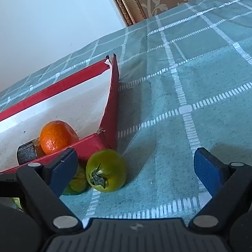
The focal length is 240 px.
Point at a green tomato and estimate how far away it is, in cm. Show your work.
Pixel: (107, 170)
Edge pixels: (85, 170), (126, 170)
Span in the image = 126 - 85 = 41 px
Actual span: about 3.1 cm
Depth = focal length * actual span / span in the image = 240 * 3.1 / 41 = 18.1 cm
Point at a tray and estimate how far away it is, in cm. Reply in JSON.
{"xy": [42, 92], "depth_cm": 38.2}
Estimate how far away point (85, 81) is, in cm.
37.0
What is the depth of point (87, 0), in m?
0.884
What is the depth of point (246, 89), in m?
0.211
